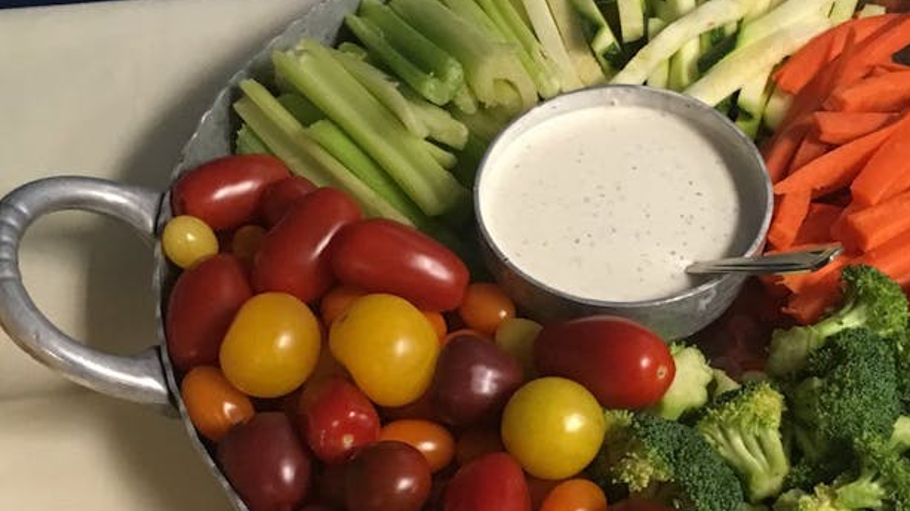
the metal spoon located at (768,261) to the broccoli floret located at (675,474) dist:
10.8 cm.
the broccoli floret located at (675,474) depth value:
70.0 cm.
